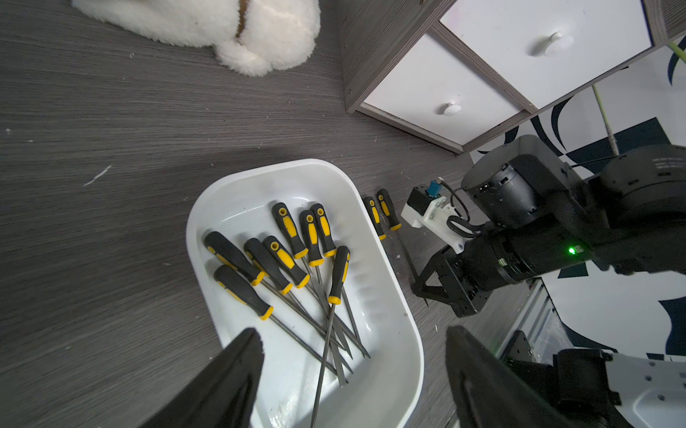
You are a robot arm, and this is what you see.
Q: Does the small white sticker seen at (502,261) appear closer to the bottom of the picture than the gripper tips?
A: no
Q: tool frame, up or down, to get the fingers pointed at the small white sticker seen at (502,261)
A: down
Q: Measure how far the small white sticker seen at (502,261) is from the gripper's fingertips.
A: around 207 millimetres
